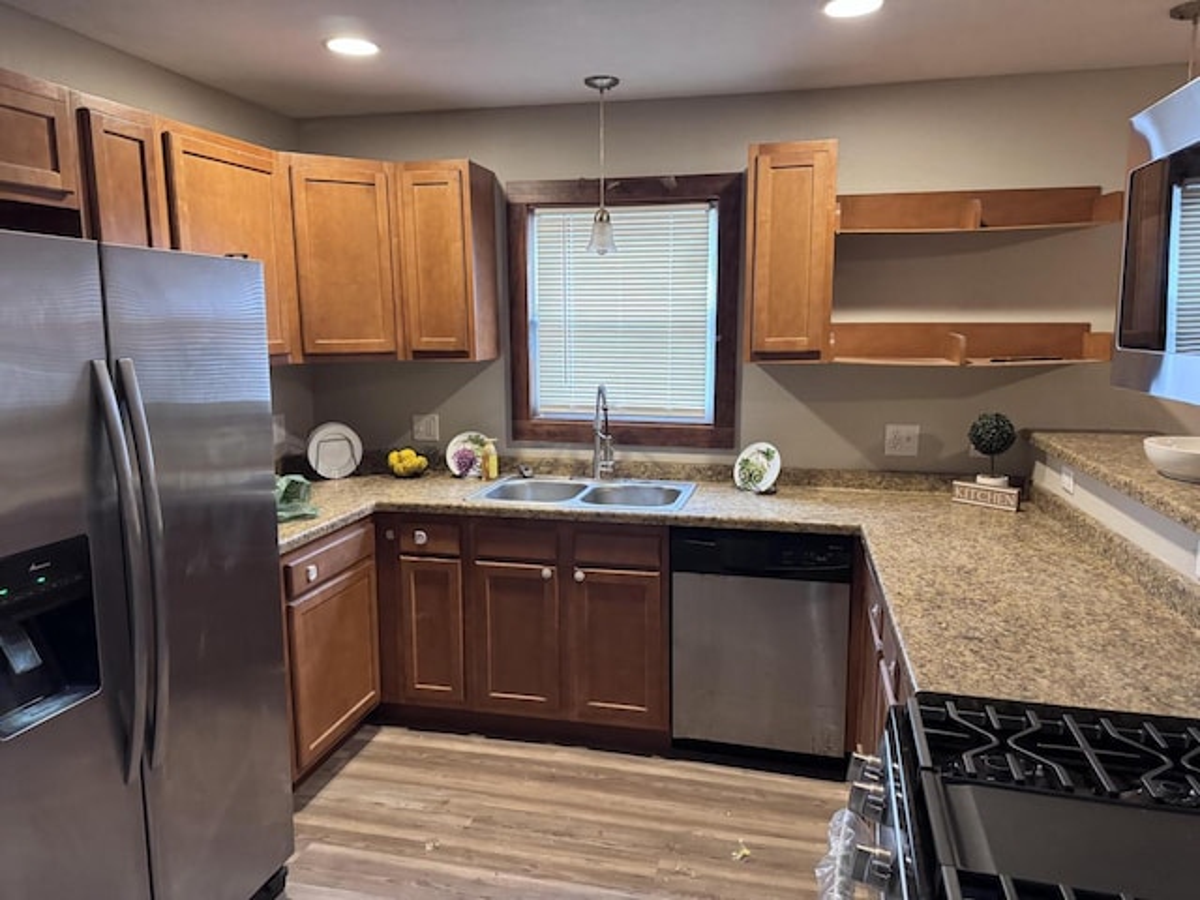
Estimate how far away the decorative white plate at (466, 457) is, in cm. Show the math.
Endpoints: (466, 431), (466, 477)
Physical size ≈ 19.2 cm
Size in pixels = 477 - 431 = 46 px
Focal length ≈ 810 px
Distance from the camera = focal length × physical size / size in pixels = 810 × 19.2 / 46 = 338.1 cm
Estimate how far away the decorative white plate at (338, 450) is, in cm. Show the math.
Endpoints: (334, 422), (334, 479)
Physical size ≈ 24.3 cm
Size in pixels = 479 - 422 = 57 px
Distance from the camera = focal length × physical size / size in pixels = 810 × 24.3 / 57 = 345.3 cm
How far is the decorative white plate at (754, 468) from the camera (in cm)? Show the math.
Endpoints: (758, 441), (757, 494)
Physical size ≈ 19.9 cm
Size in pixels = √((758 - 757)² + (494 - 441)²) = 53 px
Distance from the camera = focal length × physical size / size in pixels = 810 × 19.9 / 53 = 304.1 cm
